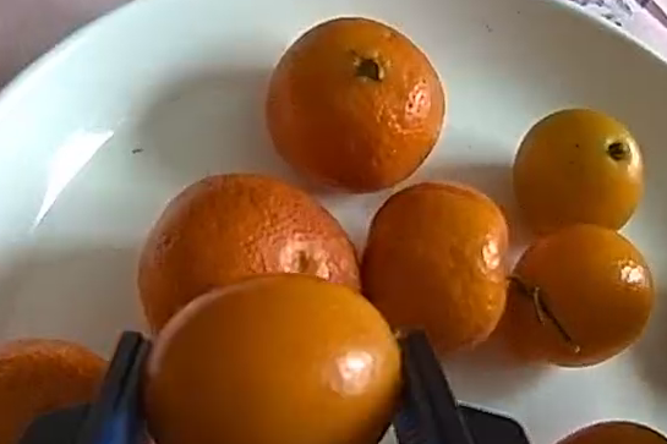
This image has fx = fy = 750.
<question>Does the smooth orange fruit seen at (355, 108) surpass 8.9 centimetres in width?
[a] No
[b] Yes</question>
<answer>[a]</answer>
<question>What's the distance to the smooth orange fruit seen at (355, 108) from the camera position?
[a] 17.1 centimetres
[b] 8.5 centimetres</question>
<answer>[a]</answer>
